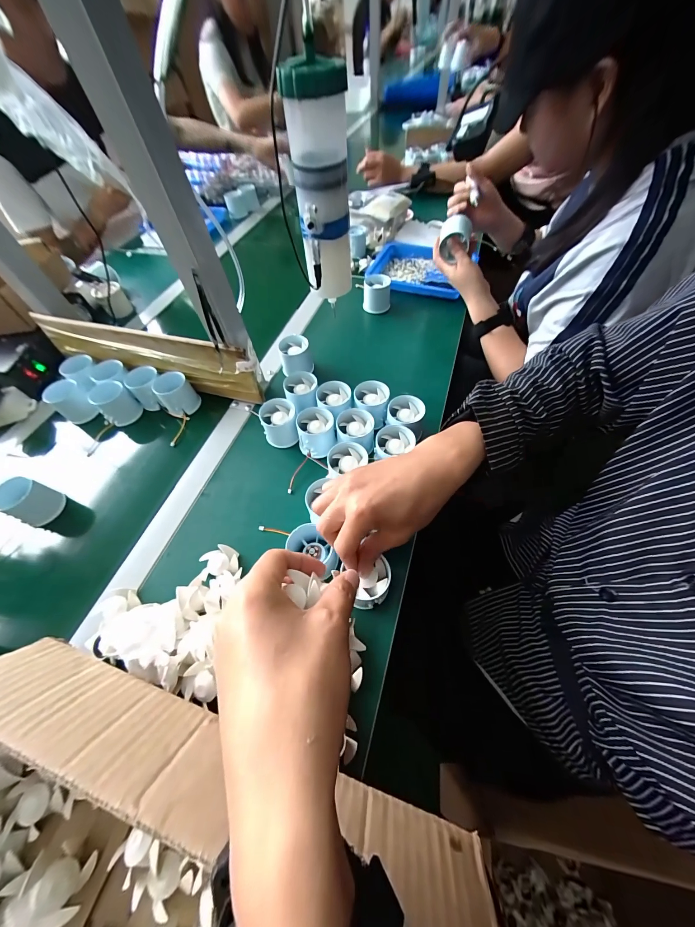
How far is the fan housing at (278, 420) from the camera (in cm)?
45.5
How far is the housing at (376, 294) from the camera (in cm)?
62.3
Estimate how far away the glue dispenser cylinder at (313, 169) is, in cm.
31.9
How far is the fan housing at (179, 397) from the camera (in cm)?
50.5
